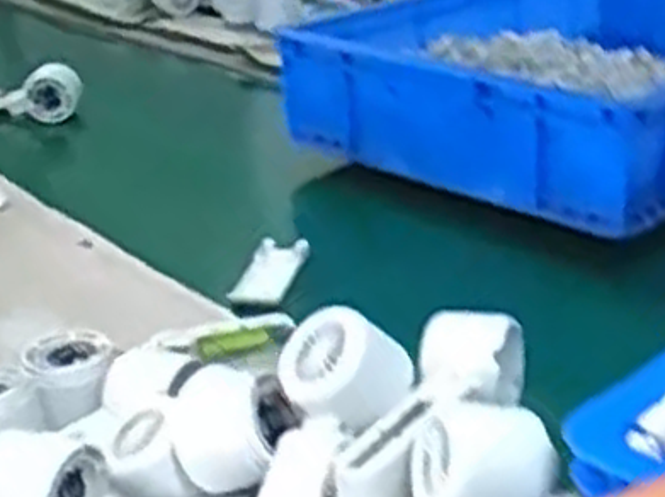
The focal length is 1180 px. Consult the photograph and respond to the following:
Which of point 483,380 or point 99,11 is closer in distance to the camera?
point 483,380

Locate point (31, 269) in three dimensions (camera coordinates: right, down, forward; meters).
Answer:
(-0.250, 0.018, 1.003)

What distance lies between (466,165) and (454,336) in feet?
1.353

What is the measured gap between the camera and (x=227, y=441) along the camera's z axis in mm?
618

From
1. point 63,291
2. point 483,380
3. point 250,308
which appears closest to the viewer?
point 483,380

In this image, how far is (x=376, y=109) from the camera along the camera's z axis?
3.587ft

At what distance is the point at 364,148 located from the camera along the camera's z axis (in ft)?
3.680

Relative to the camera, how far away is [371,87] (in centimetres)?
108.5

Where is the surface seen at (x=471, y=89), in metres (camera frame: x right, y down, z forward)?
(0.116, -0.133, 0.978)

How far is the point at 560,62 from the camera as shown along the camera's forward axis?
1118 mm

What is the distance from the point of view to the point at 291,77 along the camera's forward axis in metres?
1.140

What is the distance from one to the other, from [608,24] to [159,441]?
3.367ft

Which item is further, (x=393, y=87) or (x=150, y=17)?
(x=150, y=17)

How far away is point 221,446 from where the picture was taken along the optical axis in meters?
0.618

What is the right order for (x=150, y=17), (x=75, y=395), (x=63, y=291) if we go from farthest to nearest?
(x=150, y=17)
(x=63, y=291)
(x=75, y=395)

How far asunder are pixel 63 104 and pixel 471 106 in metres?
0.539

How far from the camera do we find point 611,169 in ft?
2.979

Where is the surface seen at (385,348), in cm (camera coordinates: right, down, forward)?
(2.7, 5.1, 60.7)

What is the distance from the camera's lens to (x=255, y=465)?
61.9 centimetres

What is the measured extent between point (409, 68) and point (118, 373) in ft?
1.394

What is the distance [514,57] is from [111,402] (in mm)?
629

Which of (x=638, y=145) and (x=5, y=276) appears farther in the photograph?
(x=5, y=276)

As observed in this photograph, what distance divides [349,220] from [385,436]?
68.9 centimetres
